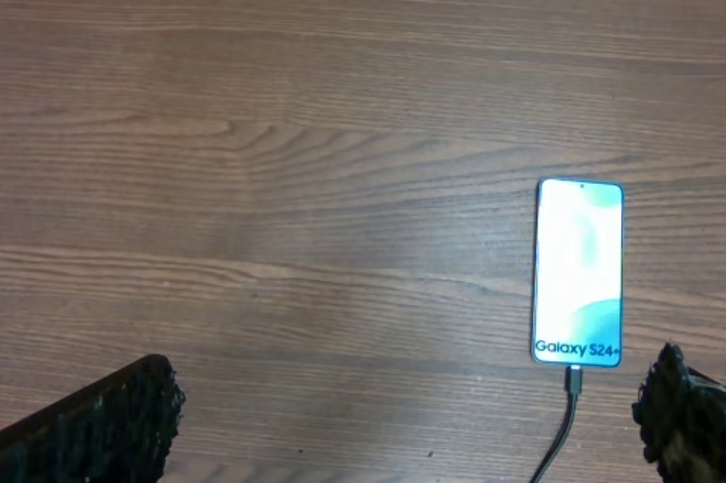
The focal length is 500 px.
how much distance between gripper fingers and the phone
About 35.4 cm.

